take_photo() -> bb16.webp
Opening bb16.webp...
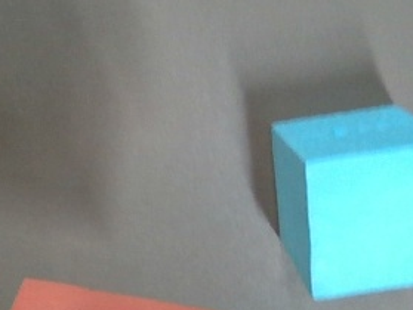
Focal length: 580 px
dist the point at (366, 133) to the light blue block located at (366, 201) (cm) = 3.2
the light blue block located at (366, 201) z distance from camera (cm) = 22.8
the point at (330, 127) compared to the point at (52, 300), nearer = point at (52, 300)
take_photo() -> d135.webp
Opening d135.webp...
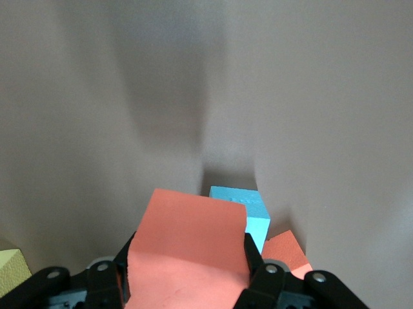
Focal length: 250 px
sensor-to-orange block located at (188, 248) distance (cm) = 12.2
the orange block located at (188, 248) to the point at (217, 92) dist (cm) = 18.0
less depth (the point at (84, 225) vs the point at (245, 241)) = point at (245, 241)
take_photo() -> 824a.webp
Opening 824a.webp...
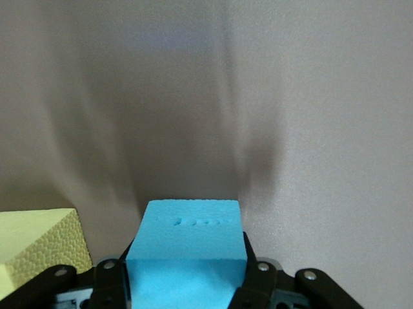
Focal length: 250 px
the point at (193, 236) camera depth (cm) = 12.8
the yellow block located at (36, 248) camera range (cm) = 14.2
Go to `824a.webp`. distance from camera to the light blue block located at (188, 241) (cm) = 12.4
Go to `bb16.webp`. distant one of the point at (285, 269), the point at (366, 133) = point at (285, 269)
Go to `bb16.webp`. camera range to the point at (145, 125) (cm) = 26.8
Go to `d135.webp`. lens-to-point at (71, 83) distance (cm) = 24.9
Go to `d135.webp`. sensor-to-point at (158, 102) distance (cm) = 26.2
